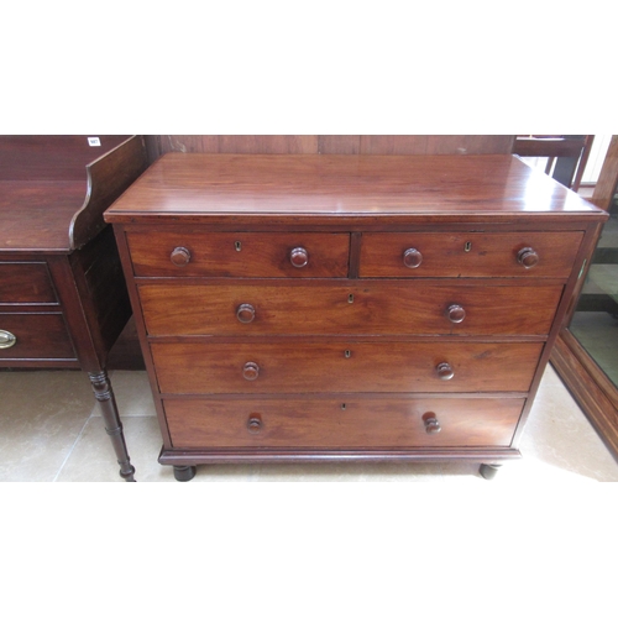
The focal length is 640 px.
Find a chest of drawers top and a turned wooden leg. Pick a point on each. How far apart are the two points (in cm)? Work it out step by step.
Chest of drawers top: pixel (346, 190), depth ~ 153.2 cm
Turned wooden leg: pixel (111, 422), depth ~ 174.7 cm
Gap across the image ~ 86.8 cm
Depth gap = 174.7 - 153.2 = 21.5 cm
Total distance = sqrt(gap across the image**2 + depth gap**2) = sqrt(86.8**2 + 21.5**2) = 89.4 cm
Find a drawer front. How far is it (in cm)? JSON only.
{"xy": [350, 308], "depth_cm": 155.2}
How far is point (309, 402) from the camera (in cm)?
172.6
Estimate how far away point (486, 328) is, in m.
1.591
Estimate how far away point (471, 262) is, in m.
1.485
